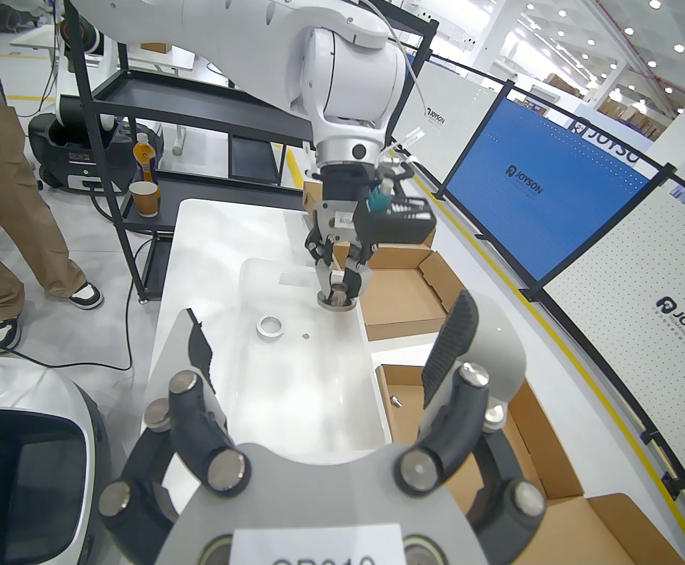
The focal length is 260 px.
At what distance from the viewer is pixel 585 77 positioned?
2.38m

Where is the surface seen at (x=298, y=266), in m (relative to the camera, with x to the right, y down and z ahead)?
(-0.056, -0.018, 0.466)

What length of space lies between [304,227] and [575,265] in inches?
77.72

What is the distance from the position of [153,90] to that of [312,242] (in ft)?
2.54

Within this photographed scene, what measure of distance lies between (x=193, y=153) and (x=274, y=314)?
167.2 centimetres

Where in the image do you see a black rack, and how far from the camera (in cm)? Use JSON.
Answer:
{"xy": [122, 160], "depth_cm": 119.1}

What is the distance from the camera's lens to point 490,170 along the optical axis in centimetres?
216.5

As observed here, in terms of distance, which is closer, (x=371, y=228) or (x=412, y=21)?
(x=371, y=228)

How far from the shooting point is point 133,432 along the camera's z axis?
0.72m

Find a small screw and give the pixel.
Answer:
(395,399)

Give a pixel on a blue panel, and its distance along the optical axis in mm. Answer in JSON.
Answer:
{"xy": [541, 188], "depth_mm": 1791}

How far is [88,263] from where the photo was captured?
3.308 feet

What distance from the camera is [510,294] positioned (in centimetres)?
176.2

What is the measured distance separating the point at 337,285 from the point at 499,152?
2.48 m

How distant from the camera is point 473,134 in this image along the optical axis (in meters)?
2.25

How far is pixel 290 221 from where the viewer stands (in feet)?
2.17

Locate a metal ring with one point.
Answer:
[271,328]

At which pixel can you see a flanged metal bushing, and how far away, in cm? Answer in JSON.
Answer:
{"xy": [336, 299], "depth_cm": 35.8}

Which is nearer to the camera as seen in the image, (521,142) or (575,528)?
(575,528)

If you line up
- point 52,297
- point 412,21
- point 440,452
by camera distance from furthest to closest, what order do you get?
point 52,297
point 412,21
point 440,452

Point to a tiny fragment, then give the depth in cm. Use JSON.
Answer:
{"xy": [305, 336], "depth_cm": 45.5}

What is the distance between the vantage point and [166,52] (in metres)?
1.42

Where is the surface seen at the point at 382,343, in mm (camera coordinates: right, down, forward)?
(101, 130, 500)
